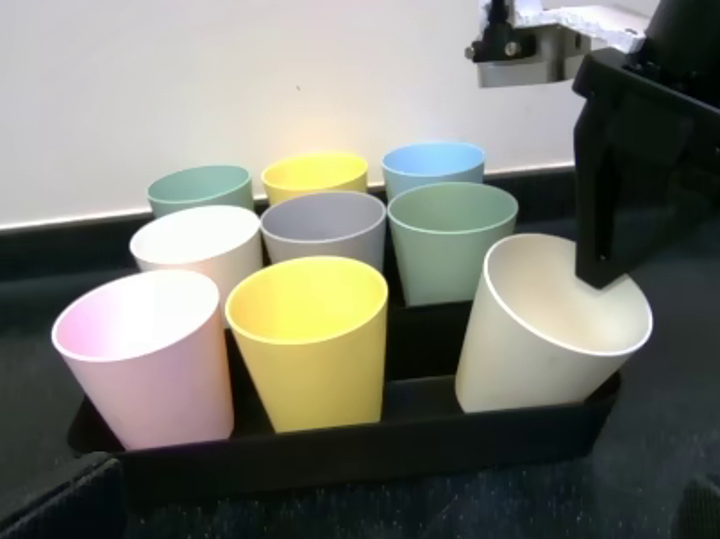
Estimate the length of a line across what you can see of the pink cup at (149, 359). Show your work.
Real span ≈ 7.0 cm
Opposite edges: (70, 369), (224, 350)
Apparent span = √((224 − 70)² + (369 − 350)²) = 155 px
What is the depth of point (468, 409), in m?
0.312
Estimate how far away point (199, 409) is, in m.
0.287
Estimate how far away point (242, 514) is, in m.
0.283
